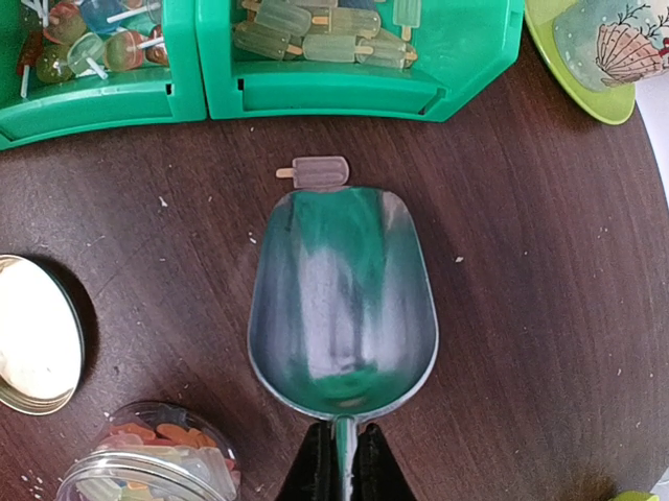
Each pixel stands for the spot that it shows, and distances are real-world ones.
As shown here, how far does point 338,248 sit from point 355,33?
4.51 inches

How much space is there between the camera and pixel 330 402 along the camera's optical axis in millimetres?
91

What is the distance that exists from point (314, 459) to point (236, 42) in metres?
0.170

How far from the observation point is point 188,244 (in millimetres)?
158

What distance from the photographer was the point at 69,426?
0.455 ft

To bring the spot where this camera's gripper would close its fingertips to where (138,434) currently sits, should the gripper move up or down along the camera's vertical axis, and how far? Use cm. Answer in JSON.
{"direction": "down", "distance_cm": 2.7}

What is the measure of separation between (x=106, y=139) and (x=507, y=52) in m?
0.190

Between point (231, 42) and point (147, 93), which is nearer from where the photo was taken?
point (231, 42)

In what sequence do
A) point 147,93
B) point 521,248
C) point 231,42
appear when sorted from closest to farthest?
point 231,42 < point 147,93 < point 521,248

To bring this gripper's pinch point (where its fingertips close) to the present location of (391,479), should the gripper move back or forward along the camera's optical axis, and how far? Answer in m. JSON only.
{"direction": "back", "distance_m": 0.029}

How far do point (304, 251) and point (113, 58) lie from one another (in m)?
0.130

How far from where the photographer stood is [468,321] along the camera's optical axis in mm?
196

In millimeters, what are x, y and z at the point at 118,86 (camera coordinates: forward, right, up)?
(118, -93, 68)

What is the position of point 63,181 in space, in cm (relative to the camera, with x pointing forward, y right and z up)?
(14.0, -14.0, 3.4)

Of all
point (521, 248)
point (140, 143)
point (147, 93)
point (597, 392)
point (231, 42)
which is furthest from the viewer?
point (597, 392)

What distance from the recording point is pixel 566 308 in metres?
0.218

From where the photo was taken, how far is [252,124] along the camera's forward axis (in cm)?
16.5

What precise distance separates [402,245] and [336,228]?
0.026m

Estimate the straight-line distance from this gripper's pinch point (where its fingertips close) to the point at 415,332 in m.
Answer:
0.039

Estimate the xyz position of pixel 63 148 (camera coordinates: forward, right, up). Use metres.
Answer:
(0.139, -0.143, 0.051)

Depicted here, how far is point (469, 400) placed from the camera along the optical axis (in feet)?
0.649

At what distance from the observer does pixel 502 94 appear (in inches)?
7.98

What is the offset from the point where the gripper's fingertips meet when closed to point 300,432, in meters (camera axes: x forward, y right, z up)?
(0.080, -0.023, -0.044)

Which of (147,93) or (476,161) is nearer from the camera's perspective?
(147,93)

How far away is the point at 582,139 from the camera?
22.4 centimetres

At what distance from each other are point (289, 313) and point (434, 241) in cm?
10.7

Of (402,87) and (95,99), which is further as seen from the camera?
(402,87)
